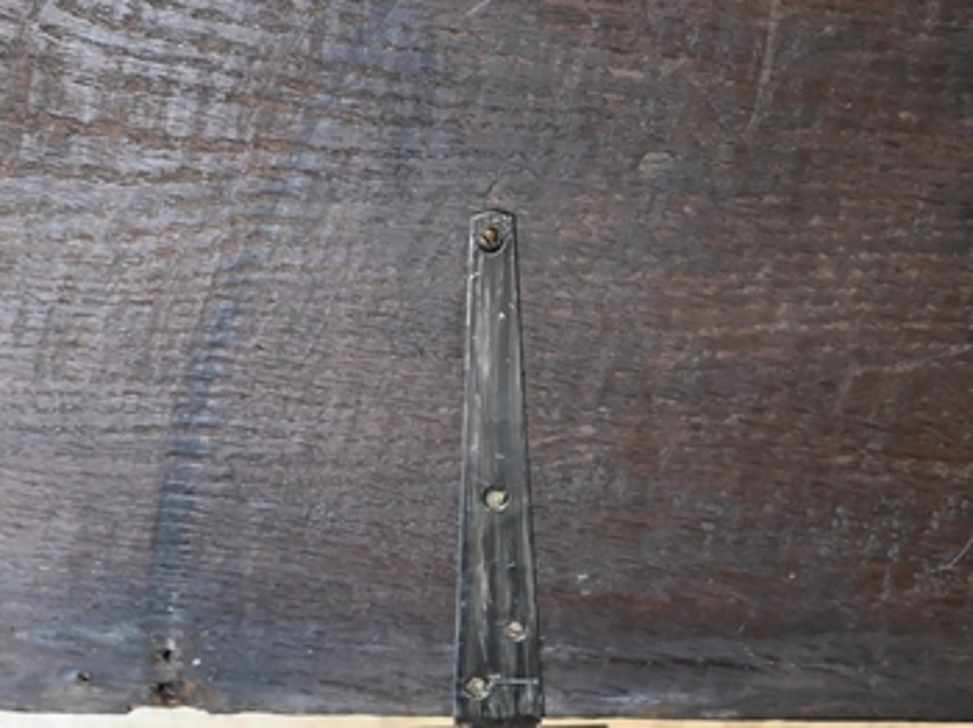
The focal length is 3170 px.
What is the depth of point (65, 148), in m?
1.01
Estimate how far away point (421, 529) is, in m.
1.06
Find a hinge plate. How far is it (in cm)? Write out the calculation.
Position in the image: (499, 498)
Edges: (493, 209), (499, 726)
Apparent size = sqrt((499 - 493)^2 + (726 - 209)^2) = 517 px
Real size ≈ 17.2 cm
Depth = focal length * real size / apparent size = 3170 * 17.2 / 517 = 105.5 cm
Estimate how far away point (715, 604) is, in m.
1.07
